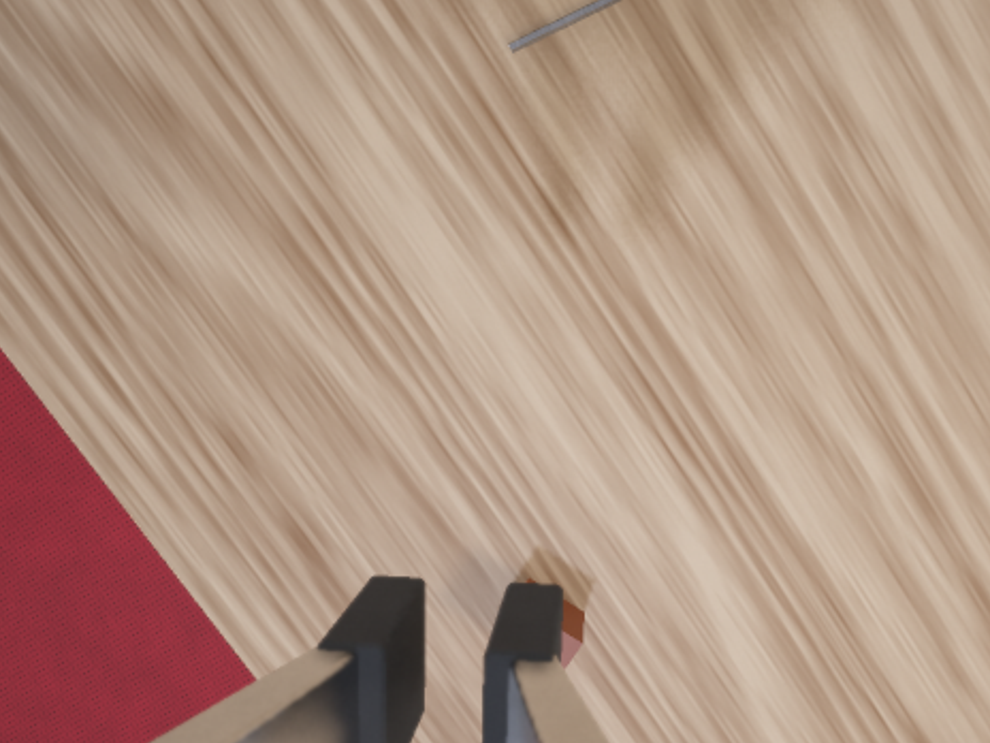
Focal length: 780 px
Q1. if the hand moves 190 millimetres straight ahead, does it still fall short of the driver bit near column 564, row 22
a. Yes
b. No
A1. b

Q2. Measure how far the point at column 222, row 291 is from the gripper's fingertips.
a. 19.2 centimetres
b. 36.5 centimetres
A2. a

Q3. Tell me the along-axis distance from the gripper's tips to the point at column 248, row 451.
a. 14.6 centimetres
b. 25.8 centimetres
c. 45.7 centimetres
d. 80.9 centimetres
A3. a

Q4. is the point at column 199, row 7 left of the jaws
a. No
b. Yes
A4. b

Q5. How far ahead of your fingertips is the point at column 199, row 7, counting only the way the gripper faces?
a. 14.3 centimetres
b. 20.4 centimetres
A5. a

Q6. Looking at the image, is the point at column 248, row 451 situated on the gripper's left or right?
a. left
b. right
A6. a

